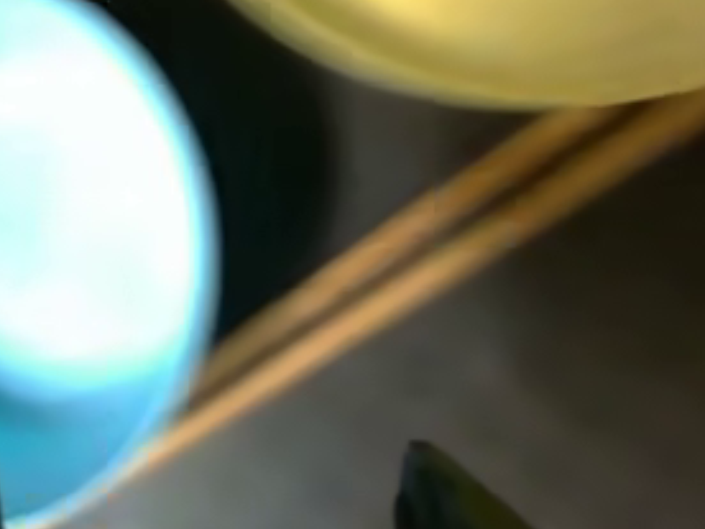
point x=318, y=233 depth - 20.0 cm
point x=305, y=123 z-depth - 19.8 cm
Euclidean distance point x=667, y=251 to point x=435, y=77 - 6.2 cm
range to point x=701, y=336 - 19.5 cm
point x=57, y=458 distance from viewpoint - 18.1 cm
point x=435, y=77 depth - 18.7 cm
